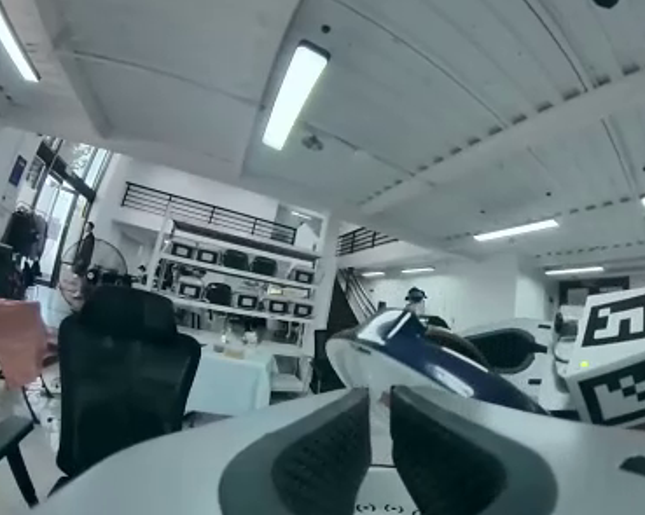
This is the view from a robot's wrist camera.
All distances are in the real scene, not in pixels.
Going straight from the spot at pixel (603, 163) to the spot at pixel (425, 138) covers 1.84 m.
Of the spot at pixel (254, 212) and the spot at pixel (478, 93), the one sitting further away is the spot at pixel (254, 212).
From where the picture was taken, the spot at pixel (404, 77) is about 1.66 m away.
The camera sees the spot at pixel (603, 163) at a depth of 1.57 m.
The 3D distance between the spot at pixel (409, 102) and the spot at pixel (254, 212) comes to 7.08 m.
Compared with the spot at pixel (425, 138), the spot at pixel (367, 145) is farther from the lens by 0.34 m.
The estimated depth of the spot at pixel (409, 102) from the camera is 1.88 m.
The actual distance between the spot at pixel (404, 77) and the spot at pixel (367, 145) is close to 0.96 m.
